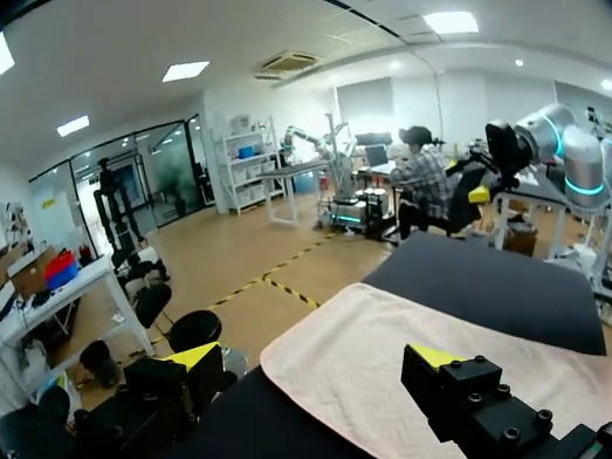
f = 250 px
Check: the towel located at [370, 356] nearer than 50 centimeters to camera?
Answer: Yes.
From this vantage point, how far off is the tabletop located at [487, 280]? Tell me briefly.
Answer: 51.4 centimeters, roughly.
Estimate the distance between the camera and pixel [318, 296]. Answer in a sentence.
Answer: It's about 182.0 centimeters away.
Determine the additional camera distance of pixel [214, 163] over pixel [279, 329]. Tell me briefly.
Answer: 266.7 centimeters.
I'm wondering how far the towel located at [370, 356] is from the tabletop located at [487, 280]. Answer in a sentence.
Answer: It's about 39.4 centimeters.
